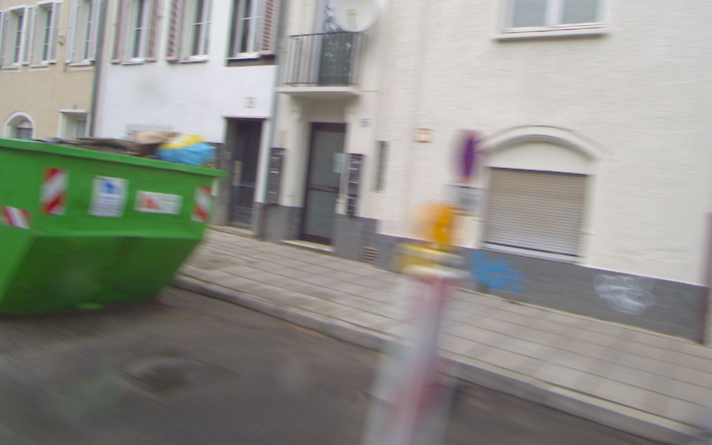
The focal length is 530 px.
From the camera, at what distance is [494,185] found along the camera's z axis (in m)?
7.63

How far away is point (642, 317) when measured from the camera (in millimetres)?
6280

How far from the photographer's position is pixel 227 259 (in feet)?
25.6

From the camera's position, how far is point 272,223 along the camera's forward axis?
33.5 ft

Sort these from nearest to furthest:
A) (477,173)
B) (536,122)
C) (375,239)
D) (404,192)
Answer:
(477,173) < (536,122) < (404,192) < (375,239)

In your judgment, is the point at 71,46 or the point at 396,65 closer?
the point at 396,65

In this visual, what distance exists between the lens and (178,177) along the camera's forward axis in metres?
5.38

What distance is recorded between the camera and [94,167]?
4.71 meters

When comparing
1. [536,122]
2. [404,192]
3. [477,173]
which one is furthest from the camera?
[404,192]

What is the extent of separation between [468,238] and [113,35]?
10728mm

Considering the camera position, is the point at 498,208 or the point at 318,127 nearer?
the point at 498,208

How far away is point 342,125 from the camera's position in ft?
31.8

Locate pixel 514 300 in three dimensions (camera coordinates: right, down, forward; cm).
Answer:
(209, 98, 689)

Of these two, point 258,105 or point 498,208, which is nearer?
point 498,208

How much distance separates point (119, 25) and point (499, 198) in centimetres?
1071

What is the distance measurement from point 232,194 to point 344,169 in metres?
2.83

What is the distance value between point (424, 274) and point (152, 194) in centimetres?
420

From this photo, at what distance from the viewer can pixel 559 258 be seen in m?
6.89

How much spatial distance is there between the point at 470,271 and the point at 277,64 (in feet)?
17.8

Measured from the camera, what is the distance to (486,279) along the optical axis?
7460 millimetres

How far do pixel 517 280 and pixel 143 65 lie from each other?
10.1 metres

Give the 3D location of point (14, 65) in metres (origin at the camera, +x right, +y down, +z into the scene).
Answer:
(-10.04, -4.48, 16.57)

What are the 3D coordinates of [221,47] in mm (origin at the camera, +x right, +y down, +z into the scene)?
(-2763, -3476, 11186)
